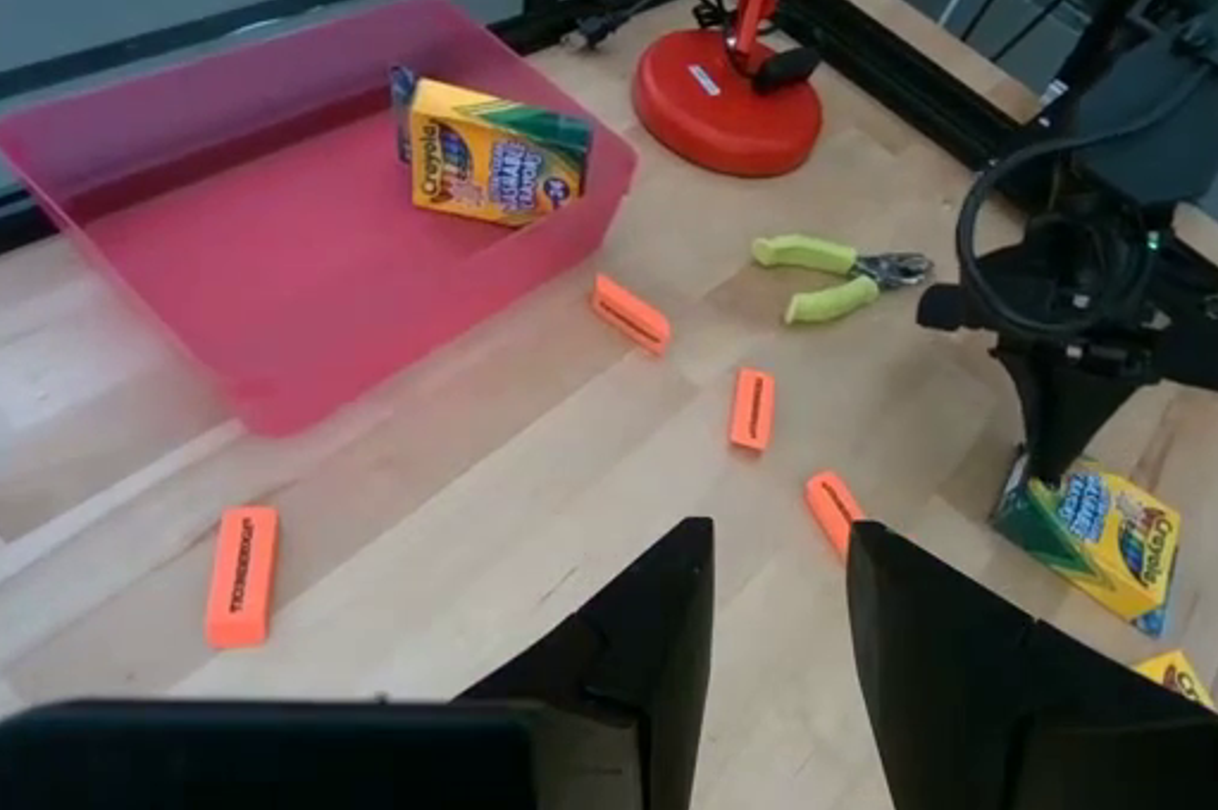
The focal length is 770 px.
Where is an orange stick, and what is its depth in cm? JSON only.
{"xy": [246, 539], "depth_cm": 33.5}
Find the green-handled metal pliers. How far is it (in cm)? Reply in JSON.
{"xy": [885, 270], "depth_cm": 54.1}
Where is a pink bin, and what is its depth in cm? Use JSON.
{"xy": [213, 172], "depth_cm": 44.3}
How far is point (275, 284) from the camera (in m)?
0.417
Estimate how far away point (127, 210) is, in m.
0.415
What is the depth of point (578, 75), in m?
0.584
